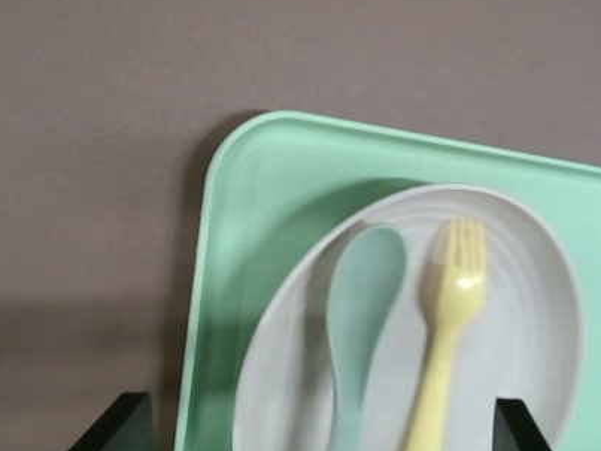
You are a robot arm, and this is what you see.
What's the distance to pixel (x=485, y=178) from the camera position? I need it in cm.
Estimated at 29.2 centimeters.
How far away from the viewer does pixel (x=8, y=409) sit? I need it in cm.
Its depth is about 22.7 centimeters.
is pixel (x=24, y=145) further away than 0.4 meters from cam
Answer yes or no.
no
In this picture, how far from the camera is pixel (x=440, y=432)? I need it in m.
Looks like 0.287 meters.
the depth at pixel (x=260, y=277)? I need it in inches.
9.9 inches or so.
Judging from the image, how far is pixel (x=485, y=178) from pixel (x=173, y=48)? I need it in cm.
About 16.4 centimeters.
